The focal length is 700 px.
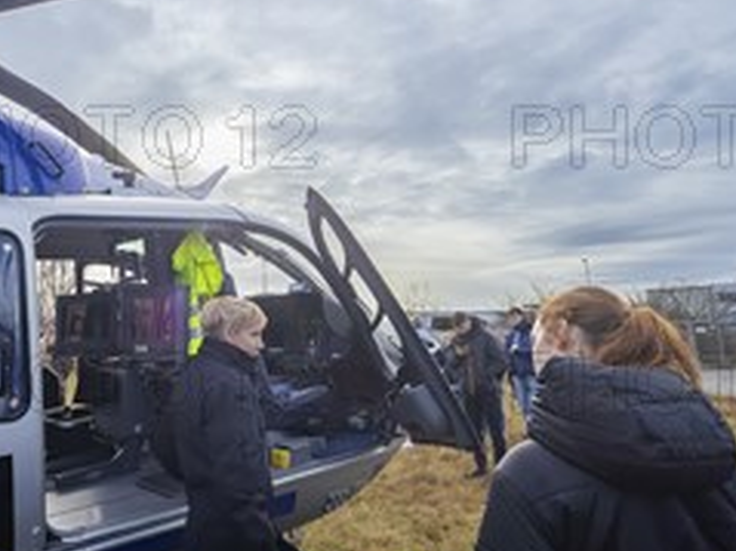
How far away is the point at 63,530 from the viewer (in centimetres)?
316

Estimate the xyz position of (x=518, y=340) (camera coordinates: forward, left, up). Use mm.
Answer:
(11560, -2008, -914)

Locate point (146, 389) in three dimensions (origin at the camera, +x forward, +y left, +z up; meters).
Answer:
(4.59, 1.55, -0.77)

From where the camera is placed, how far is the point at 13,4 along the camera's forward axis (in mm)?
3559

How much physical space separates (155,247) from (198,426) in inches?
87.1

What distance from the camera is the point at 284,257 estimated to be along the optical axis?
459 cm

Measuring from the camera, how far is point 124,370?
458cm

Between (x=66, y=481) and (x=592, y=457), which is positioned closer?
(x=592, y=457)

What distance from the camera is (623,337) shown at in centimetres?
245

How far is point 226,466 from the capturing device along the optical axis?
2.72 m

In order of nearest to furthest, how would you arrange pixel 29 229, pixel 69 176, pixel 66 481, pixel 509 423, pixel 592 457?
pixel 592 457
pixel 29 229
pixel 69 176
pixel 66 481
pixel 509 423

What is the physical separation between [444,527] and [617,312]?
16.7 ft

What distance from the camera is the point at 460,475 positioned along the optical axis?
369 inches

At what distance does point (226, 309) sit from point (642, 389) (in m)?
1.61

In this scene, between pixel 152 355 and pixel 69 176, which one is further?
pixel 152 355

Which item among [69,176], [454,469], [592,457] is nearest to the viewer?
[592,457]

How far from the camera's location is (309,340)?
18.6 ft

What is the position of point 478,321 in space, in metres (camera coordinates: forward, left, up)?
(9.72, -1.22, -0.55)

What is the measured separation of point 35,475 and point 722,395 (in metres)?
18.3

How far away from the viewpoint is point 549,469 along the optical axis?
203 centimetres

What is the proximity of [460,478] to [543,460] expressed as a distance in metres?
7.43

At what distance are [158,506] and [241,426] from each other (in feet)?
4.37
